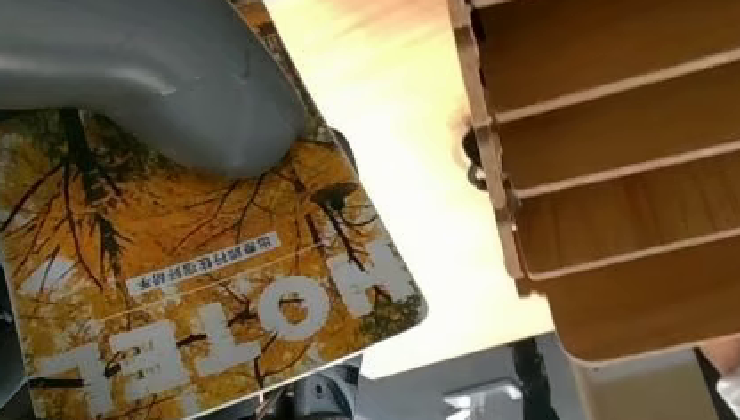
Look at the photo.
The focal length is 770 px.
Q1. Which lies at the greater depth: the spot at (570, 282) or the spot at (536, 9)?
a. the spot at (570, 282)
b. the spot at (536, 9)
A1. a. the spot at (570, 282)

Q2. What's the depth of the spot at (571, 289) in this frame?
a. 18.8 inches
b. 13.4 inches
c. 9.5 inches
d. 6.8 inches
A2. c. 9.5 inches

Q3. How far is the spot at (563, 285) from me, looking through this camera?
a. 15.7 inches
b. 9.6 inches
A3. b. 9.6 inches

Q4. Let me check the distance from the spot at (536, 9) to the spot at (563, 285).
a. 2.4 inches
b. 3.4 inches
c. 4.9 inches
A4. b. 3.4 inches

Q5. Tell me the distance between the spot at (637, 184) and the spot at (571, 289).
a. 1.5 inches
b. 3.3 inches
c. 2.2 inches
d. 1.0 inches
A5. a. 1.5 inches

